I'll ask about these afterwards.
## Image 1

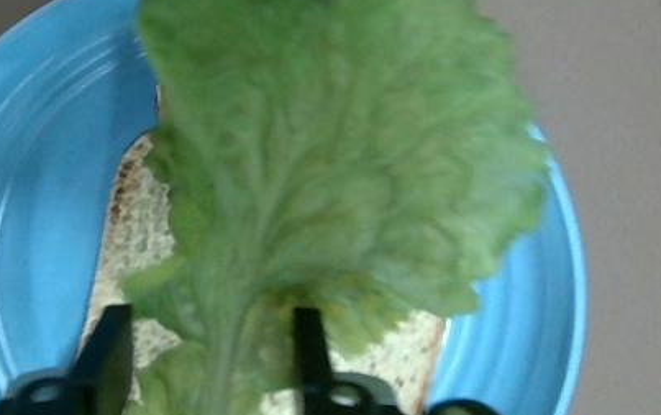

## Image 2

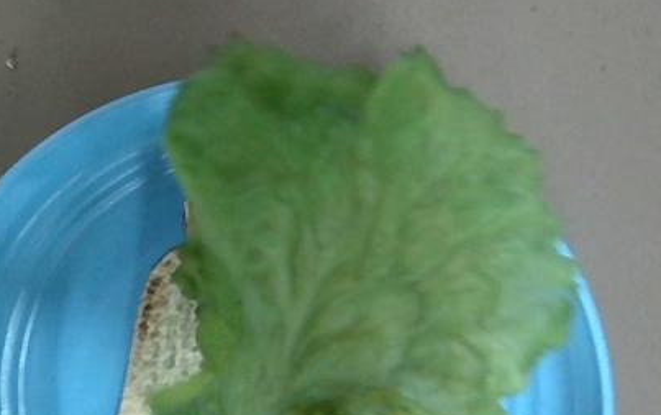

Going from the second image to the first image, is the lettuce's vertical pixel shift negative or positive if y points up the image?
positive
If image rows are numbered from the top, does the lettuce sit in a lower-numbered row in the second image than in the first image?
no
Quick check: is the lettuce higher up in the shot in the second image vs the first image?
no
